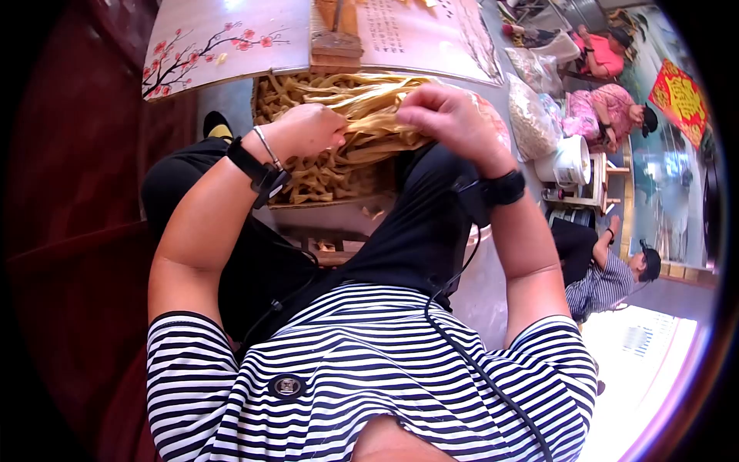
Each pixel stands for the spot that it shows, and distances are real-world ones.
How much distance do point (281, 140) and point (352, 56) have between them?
12.9 centimetres

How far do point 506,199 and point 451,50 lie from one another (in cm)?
26.4

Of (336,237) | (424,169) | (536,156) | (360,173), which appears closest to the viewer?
(424,169)

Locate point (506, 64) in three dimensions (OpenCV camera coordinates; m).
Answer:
(1.018, -1.063, 1.189)

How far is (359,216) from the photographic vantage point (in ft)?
2.574

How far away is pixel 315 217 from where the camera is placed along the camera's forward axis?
0.727 meters

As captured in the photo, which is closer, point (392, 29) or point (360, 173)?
point (392, 29)

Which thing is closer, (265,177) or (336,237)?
(265,177)

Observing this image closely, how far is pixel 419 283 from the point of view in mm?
371

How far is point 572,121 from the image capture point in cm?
100.9

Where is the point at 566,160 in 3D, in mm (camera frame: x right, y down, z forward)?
(1217, -323, 982)

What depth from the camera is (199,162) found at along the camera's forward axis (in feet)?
0.939

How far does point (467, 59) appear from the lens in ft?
1.055

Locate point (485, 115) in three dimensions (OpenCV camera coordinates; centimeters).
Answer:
(29.3, -23.5, 47.3)

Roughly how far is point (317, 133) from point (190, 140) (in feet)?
1.735

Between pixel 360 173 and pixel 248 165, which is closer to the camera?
pixel 248 165

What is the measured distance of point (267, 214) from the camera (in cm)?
70.0

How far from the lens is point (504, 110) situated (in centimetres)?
118.3

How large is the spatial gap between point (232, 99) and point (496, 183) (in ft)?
2.556

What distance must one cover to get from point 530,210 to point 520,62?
1.608 meters

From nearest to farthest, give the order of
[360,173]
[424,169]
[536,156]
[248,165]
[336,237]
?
1. [248,165]
2. [424,169]
3. [360,173]
4. [336,237]
5. [536,156]

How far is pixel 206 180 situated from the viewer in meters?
0.223

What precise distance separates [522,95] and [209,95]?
1512 millimetres
